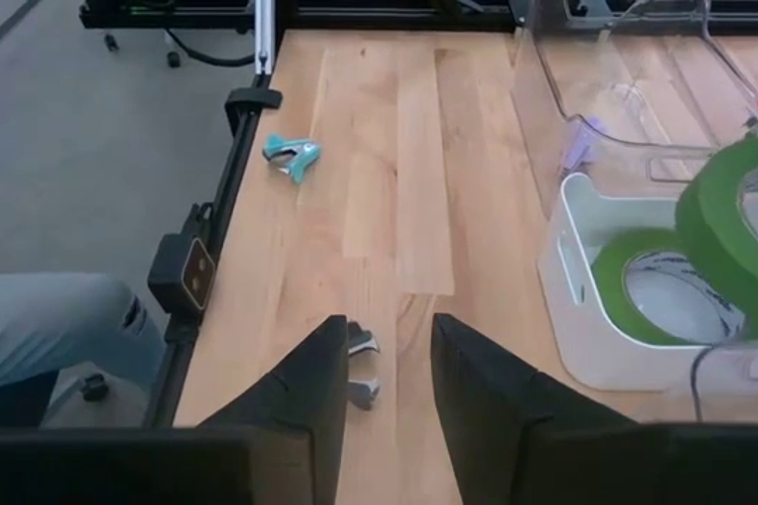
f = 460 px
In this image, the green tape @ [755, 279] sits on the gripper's right.
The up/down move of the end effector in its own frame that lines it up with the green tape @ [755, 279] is 1.2 inches down.
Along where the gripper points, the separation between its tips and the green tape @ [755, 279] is 4.0 inches.
